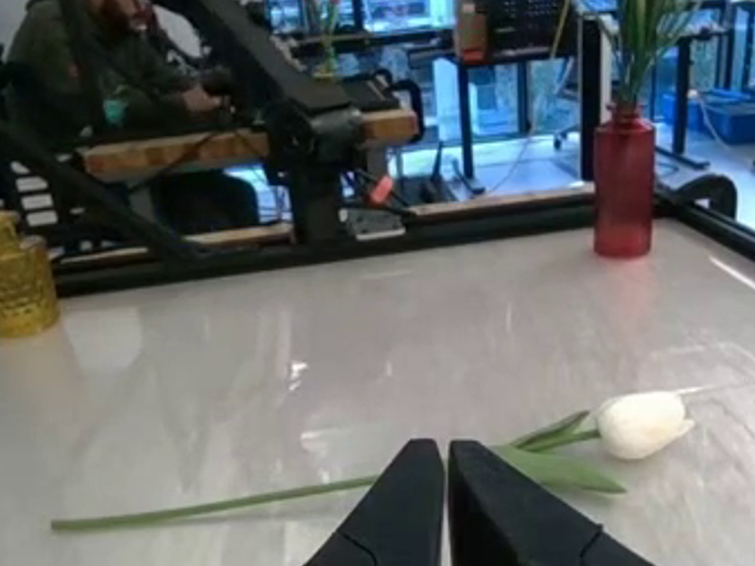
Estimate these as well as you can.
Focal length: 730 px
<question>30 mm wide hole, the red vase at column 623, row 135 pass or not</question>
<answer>No.</answer>
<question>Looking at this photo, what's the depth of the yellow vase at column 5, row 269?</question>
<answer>613 mm.</answer>
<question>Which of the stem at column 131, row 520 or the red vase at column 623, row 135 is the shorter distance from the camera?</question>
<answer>The stem.</answer>
